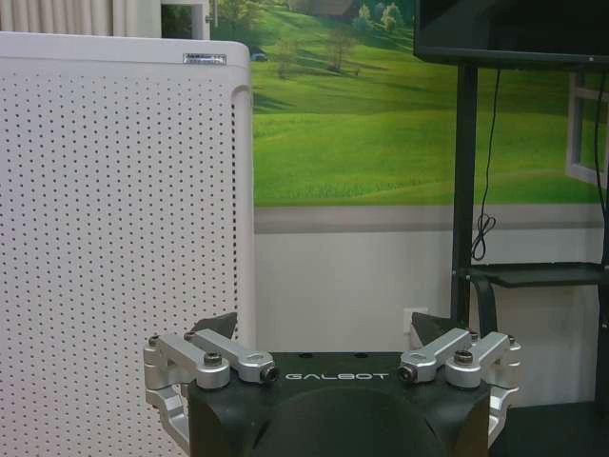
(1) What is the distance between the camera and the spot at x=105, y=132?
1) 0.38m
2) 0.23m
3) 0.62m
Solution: 3
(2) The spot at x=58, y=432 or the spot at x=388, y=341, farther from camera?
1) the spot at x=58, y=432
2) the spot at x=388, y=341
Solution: 2
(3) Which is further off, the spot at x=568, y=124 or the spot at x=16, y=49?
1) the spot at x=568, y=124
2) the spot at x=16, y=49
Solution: 1
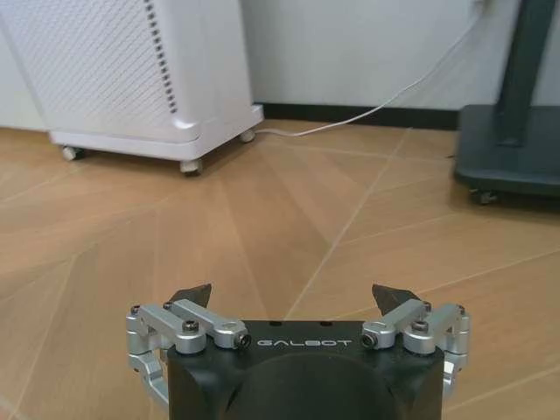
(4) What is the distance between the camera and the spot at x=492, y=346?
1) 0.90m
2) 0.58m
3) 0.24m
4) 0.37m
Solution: 4
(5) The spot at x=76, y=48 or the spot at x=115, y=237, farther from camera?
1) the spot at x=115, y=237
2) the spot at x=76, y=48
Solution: 2
